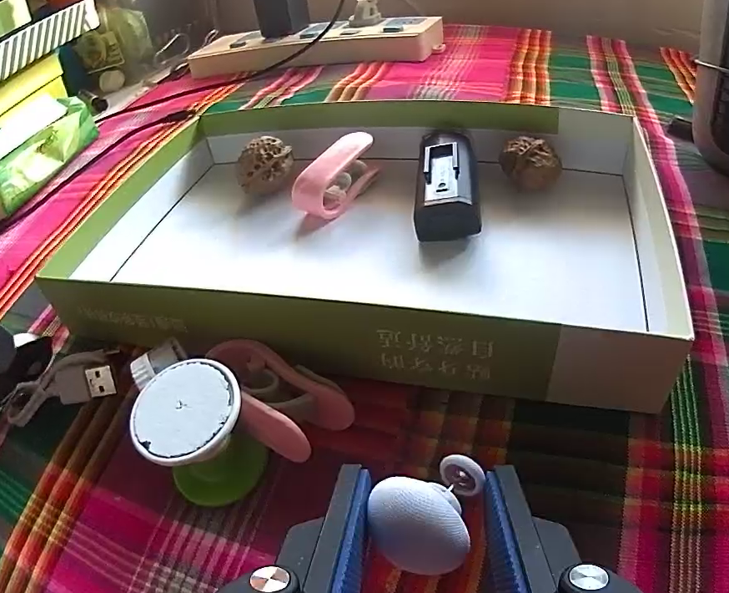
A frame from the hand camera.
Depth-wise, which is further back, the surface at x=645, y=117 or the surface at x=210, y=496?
the surface at x=645, y=117
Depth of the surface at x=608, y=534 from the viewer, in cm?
11.5 cm
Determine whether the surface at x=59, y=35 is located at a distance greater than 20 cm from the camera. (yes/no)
yes
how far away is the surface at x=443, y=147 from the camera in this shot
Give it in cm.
22.7 cm
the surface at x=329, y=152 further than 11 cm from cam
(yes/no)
yes
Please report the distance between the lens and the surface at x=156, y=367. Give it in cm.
15.1 cm
